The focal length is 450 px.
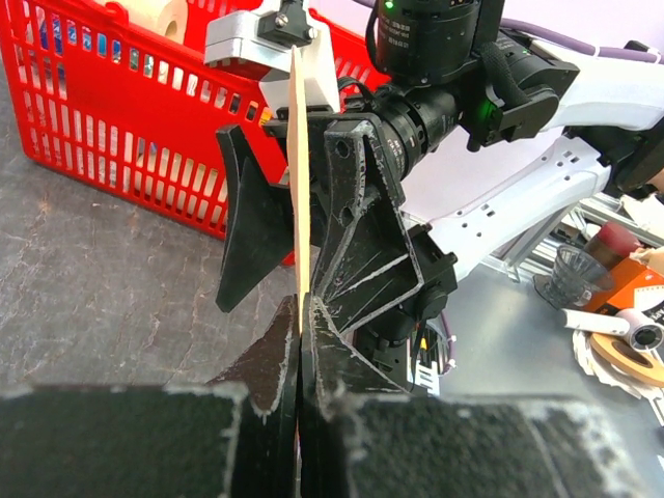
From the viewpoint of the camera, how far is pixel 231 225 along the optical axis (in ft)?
0.96

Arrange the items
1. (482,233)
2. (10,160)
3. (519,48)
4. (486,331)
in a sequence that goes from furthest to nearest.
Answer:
(486,331) → (10,160) → (482,233) → (519,48)

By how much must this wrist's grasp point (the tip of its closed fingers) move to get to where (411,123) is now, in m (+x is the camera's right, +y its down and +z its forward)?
(0.059, -0.097, 0.135)

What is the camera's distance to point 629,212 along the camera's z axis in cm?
128.1

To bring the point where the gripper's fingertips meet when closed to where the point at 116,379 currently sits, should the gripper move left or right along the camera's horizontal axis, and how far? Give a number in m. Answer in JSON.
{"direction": "left", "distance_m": 0.190}

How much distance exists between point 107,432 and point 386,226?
21.3 centimetres

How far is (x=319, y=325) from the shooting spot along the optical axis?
0.11 meters

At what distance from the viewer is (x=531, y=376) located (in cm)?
64.7

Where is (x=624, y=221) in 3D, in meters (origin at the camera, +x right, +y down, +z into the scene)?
(0.753, -0.071, 1.194)

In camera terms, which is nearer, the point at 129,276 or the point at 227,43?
the point at 227,43

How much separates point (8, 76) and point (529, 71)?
52.0 centimetres

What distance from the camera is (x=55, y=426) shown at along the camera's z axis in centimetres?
3.0

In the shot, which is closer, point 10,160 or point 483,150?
point 10,160

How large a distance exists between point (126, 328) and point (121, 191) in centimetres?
20.0

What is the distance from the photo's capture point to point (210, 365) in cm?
45.3

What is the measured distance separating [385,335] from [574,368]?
0.35 meters

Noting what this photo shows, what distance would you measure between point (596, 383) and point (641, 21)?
512mm

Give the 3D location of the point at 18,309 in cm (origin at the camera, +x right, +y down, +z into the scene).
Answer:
(-30.1, 5.8, 41.0)

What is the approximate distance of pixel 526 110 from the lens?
0.30m

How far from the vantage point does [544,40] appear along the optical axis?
354mm

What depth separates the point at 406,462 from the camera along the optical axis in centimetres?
3.0

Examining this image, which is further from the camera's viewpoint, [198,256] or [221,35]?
[198,256]

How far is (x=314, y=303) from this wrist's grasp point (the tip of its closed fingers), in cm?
1.8

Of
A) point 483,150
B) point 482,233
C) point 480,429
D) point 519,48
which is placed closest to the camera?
point 480,429

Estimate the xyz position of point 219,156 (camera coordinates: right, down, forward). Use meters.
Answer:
(-0.126, -0.104, 0.494)

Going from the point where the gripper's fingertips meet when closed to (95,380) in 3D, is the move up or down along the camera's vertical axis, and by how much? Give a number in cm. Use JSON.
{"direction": "down", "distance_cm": 10.1}

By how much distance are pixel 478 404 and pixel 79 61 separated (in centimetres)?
53.4
